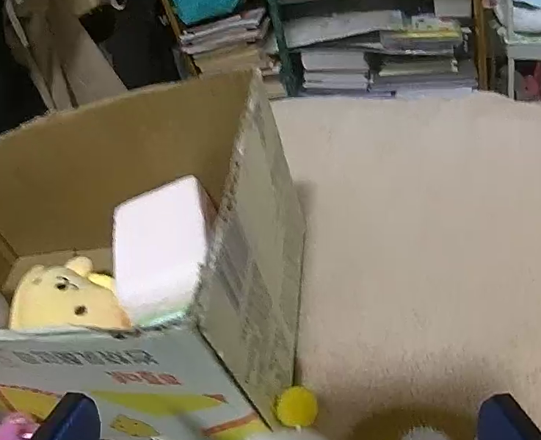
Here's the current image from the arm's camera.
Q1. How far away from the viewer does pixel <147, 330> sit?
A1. The distance between the camera and pixel <147, 330> comes out to 11.5 cm.

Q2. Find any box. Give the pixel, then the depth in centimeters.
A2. <260, 250>, 17.6 cm

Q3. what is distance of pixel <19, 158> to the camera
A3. In this image, the depth of pixel <19, 158> is roughly 26.1 cm.

